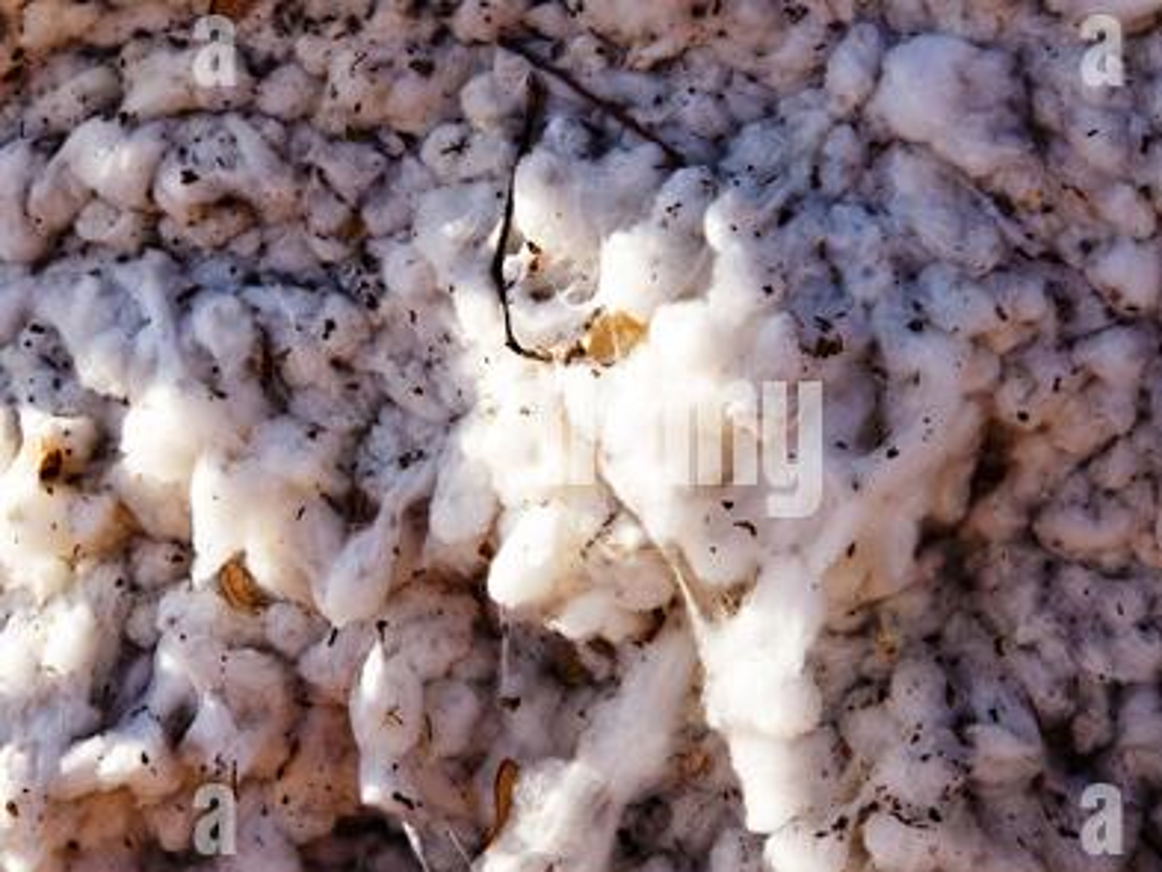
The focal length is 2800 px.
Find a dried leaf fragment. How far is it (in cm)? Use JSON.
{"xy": [504, 796], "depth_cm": 72.3}
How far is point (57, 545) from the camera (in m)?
0.749
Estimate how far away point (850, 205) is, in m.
0.718
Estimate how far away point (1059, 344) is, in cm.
71.3
